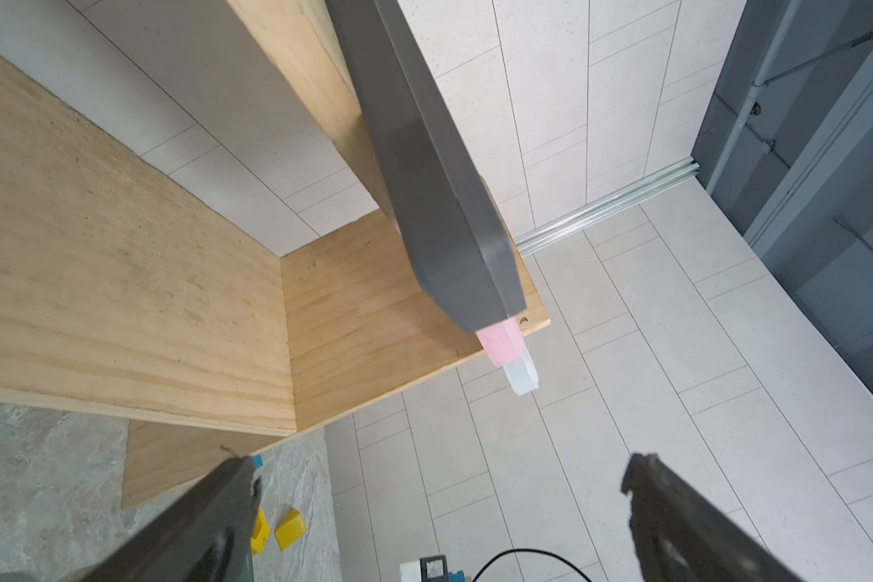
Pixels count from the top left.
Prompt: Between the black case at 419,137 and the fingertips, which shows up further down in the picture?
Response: The fingertips are further down in the picture.

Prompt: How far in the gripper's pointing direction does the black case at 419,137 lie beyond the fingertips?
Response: 0.061 meters ahead.

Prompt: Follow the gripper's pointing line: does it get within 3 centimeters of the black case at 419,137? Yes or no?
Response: no

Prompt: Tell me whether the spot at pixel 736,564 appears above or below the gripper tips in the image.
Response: The spot at pixel 736,564 appears below the gripper tips in the image.

